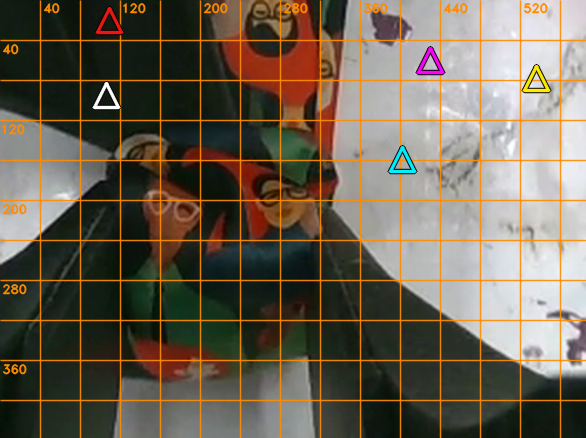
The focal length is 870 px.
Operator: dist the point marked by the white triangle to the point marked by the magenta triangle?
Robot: about 7.6 cm
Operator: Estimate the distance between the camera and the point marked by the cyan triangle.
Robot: about 18.8 cm
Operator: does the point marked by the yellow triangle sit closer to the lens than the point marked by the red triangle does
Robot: no
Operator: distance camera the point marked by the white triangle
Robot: about 14.9 cm
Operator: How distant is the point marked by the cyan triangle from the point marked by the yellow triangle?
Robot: about 3.6 cm
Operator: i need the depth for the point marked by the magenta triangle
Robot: about 19.0 cm
